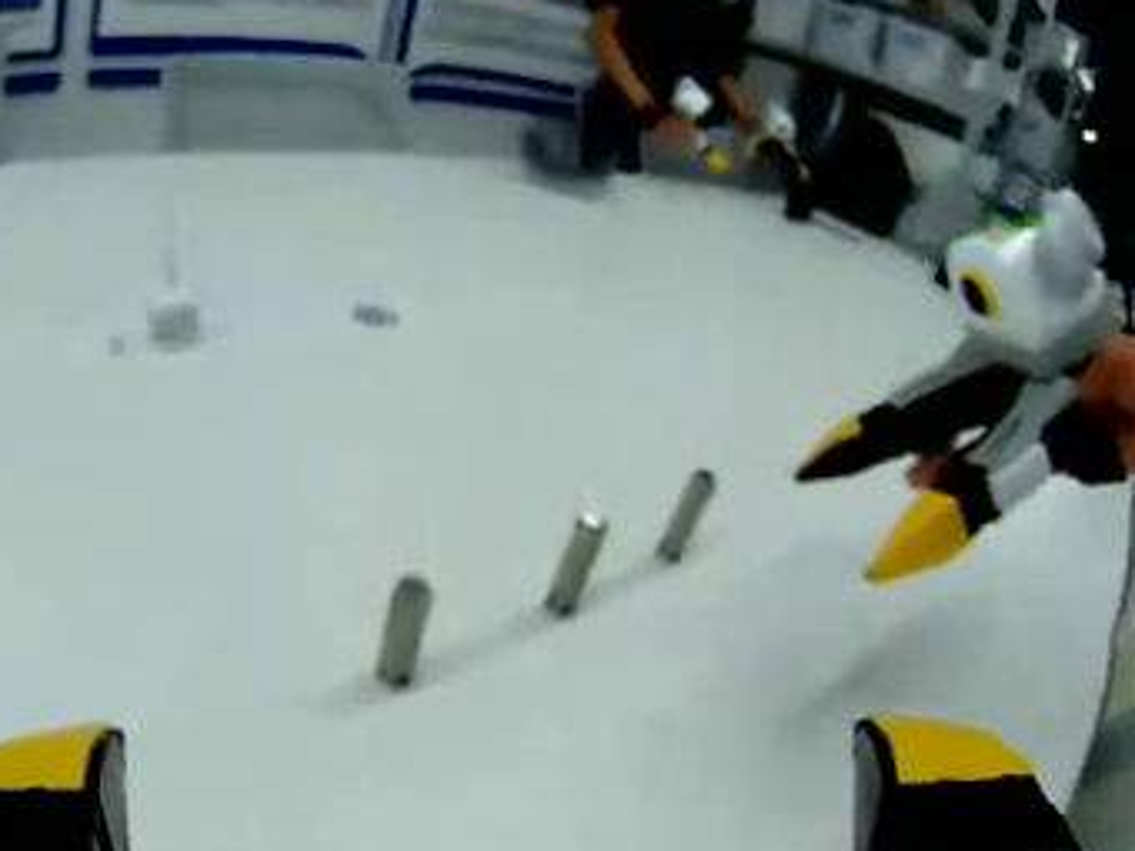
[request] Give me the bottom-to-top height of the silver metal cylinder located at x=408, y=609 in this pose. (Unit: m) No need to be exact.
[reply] It stands 0.06 m high.
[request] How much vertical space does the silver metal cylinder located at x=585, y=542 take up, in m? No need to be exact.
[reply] Its top is 0.05 m up.
